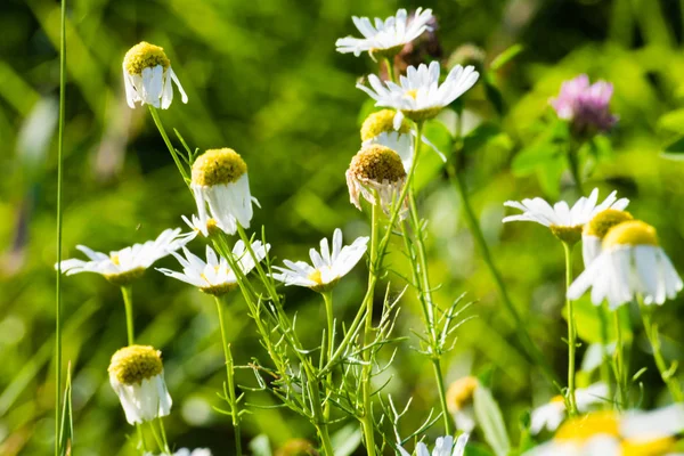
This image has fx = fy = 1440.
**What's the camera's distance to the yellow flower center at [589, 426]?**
Approx. 0.253 metres

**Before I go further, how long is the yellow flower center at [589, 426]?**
Approx. 0.011 metres

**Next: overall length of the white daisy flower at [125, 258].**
Approx. 0.038 metres

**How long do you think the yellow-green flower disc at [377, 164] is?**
Approx. 0.015 metres

